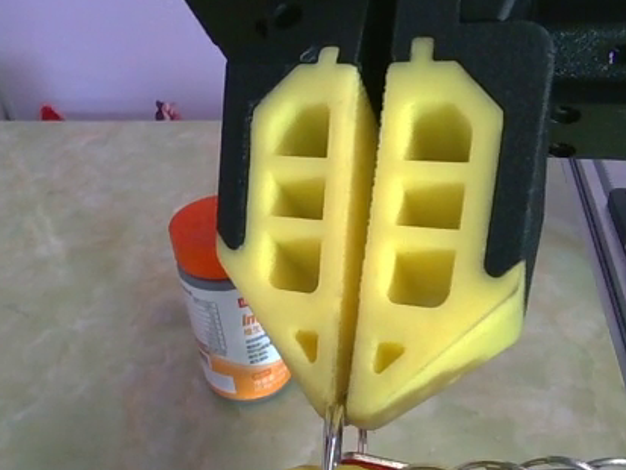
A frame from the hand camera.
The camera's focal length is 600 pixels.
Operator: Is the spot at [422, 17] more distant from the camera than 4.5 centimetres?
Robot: Yes.
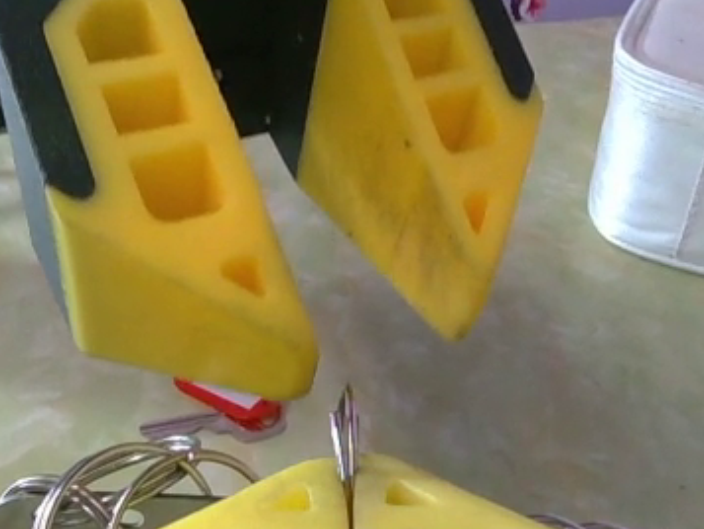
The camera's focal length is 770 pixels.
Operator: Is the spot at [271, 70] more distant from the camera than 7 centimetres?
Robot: Yes.
